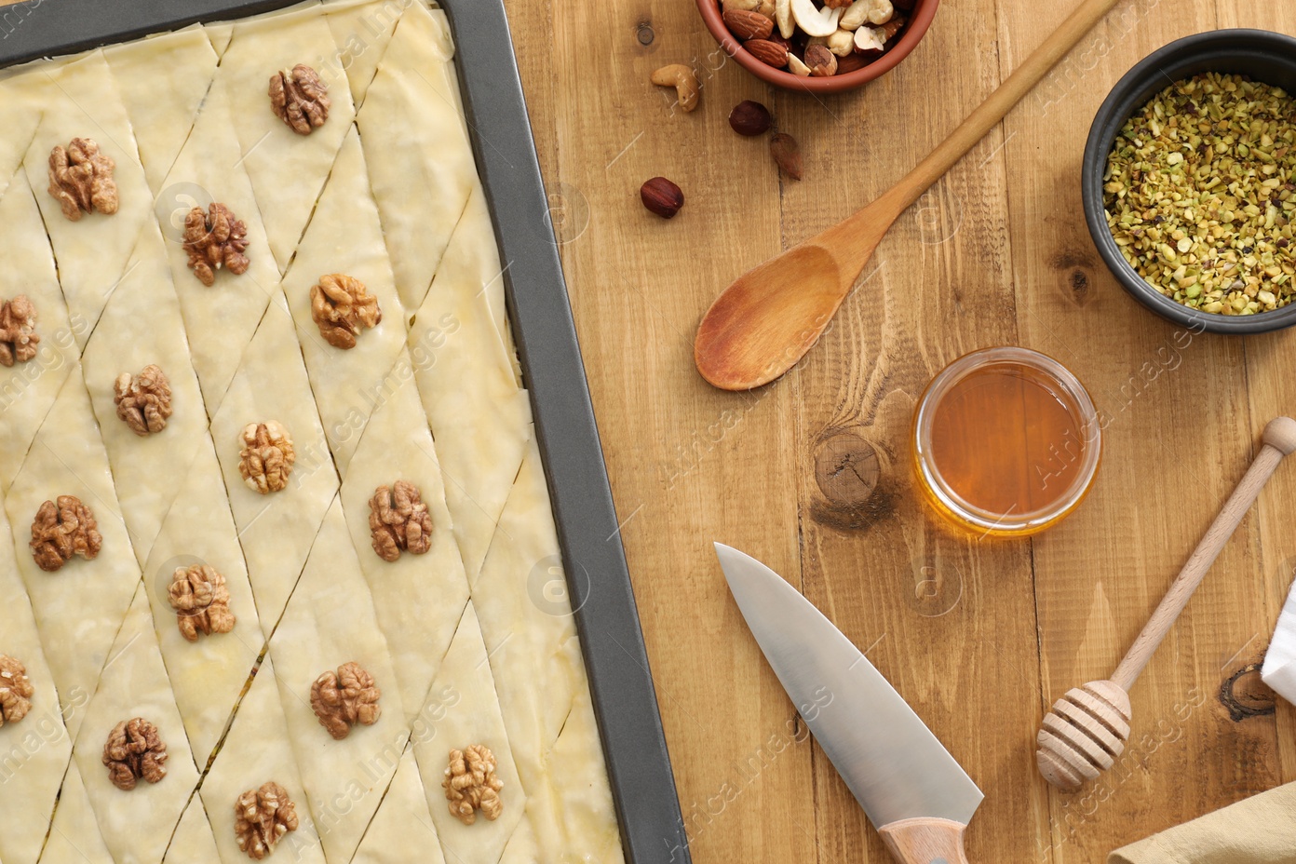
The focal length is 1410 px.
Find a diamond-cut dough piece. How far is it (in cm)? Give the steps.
Location: (465, 377)
Edge pixels: (471, 198), (474, 583)
Apparent span = sqrt((474 - 471)^2 + (583 - 198)^2) = 385 px
True span: about 13.7 cm
Depth = focal length * true span / apparent span = 1410 * 13.7 / 385 = 50.2 cm
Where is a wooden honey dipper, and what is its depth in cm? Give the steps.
Location: (1107, 700)
Edge pixels: (1050, 781), (1295, 420)
Apparent span = sqrt((1295 - 1050)^2 + (781 - 420)^2) = 436 px
True span: about 15.8 cm
Depth = focal length * true span / apparent span = 1410 * 15.8 / 436 = 51.1 cm
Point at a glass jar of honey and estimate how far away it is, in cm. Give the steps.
Location: (1005, 441)
Edge pixels: (930, 502), (1079, 382)
Apparent span = sqrt((1079 - 930)^2 + (502 - 382)^2) = 191 px
True span: about 7.1 cm
Depth = focal length * true span / apparent span = 1410 * 7.1 / 191 = 52.4 cm
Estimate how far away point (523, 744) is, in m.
0.49
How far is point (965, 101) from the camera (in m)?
0.54
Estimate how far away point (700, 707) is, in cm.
52.2
